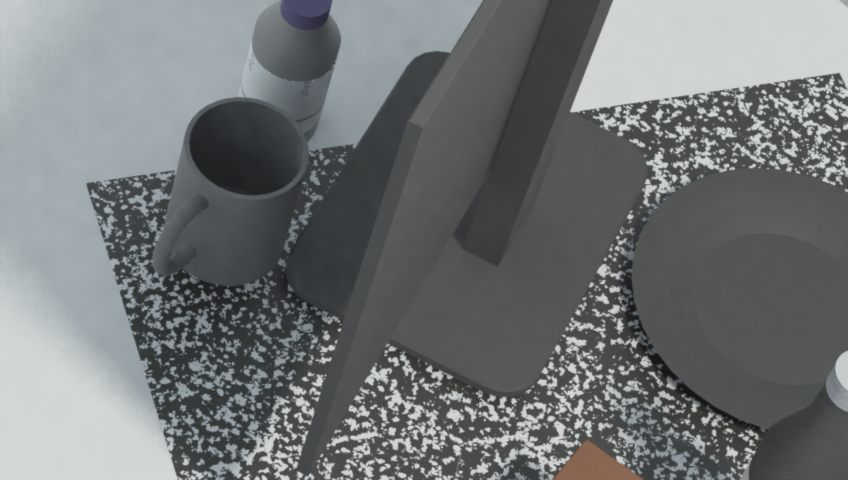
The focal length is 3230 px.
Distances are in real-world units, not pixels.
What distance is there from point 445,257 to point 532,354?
0.084 metres

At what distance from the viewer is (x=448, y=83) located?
1.544m

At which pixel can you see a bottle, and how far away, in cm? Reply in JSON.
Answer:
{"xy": [293, 59], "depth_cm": 194.7}

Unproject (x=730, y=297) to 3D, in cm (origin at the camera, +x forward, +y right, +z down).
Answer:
(201.6, 19.2, 3.6)

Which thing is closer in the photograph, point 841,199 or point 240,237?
point 240,237

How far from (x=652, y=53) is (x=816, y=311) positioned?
0.712ft

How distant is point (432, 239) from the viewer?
1812 mm

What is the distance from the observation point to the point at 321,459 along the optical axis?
1896 millimetres

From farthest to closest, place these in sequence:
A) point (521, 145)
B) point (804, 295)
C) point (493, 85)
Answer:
point (804, 295) → point (521, 145) → point (493, 85)

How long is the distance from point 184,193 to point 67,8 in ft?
0.672

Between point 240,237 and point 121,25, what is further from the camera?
point 121,25

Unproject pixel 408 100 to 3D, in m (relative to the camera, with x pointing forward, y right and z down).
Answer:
(2.047, -0.010, -0.089)

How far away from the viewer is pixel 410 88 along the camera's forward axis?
2.052 m

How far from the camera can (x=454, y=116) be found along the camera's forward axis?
1.626m

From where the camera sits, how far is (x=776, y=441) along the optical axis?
1780 millimetres

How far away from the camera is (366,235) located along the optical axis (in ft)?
6.499

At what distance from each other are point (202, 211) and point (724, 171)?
36.0 cm

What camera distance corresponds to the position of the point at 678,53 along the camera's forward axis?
212.7 cm
